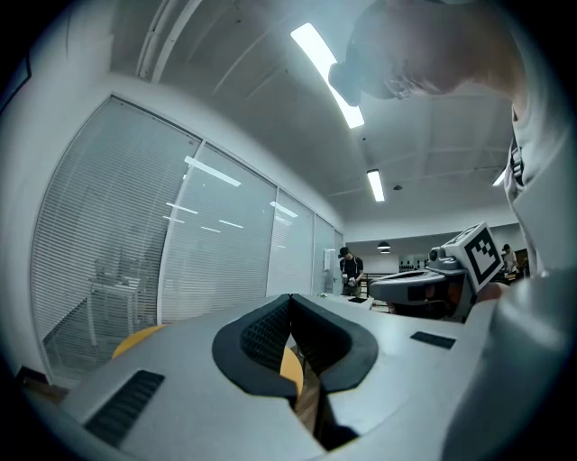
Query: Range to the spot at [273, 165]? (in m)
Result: ~2.043 m
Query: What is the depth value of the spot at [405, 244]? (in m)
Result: ~4.140 m
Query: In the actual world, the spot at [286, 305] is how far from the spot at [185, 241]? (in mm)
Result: ~1313 mm
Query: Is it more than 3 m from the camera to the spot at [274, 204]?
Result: No
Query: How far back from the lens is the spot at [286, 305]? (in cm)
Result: ~9.7 cm
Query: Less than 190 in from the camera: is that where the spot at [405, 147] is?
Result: Yes
